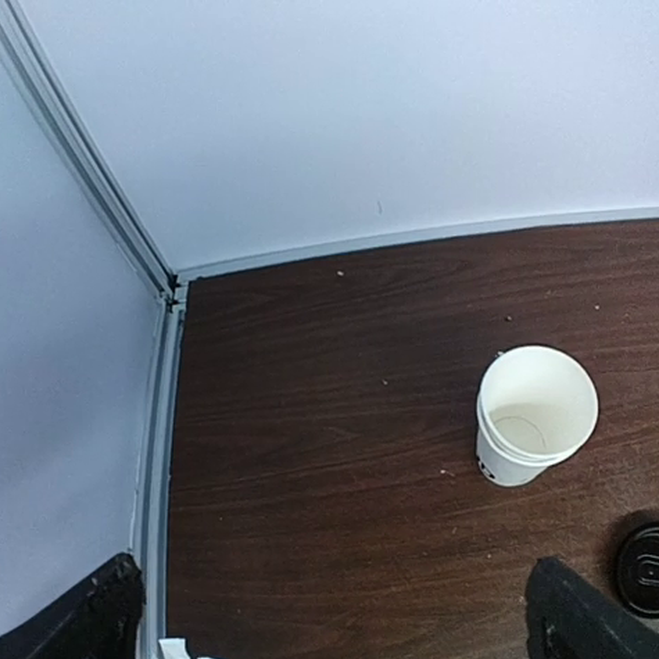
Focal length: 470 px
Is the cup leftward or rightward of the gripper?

right

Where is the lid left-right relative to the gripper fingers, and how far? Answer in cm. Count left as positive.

-29.0

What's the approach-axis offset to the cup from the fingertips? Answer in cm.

26.1

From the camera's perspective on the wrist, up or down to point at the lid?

down

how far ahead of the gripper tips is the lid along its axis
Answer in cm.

14.7

